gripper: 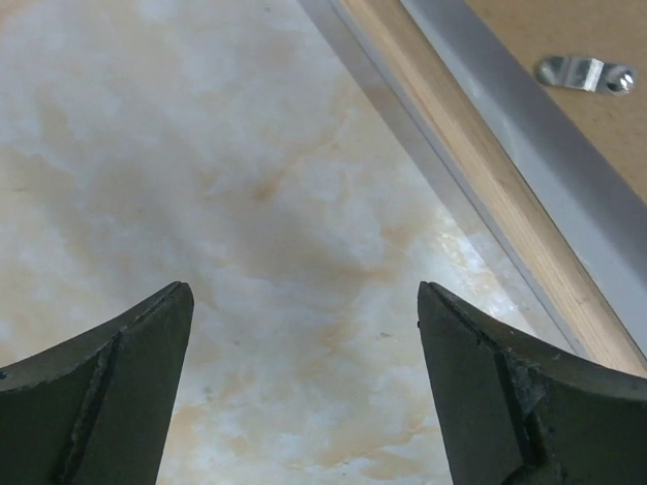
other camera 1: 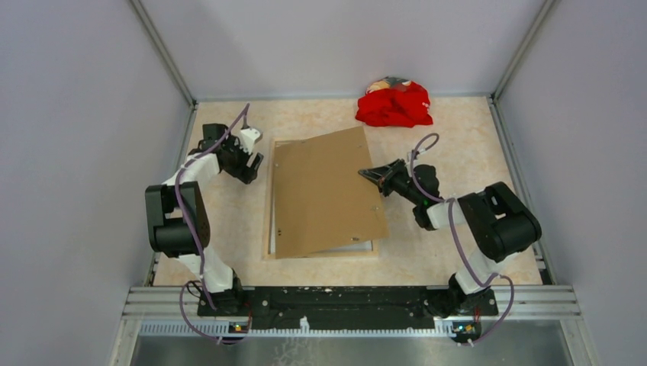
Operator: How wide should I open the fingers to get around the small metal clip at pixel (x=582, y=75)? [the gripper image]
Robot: Around 12mm across.
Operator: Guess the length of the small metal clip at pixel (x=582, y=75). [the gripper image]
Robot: Roughly 35mm.
